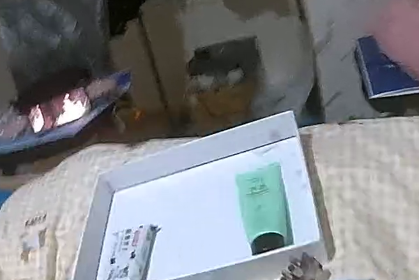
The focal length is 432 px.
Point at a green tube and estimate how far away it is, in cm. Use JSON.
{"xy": [260, 206], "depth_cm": 42.8}
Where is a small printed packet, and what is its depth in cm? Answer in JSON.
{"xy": [128, 254], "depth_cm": 45.8}
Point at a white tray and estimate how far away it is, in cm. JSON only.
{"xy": [91, 223], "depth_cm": 50.8}
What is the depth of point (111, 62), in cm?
134.9
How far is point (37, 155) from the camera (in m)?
1.058
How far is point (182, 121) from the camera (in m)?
2.120
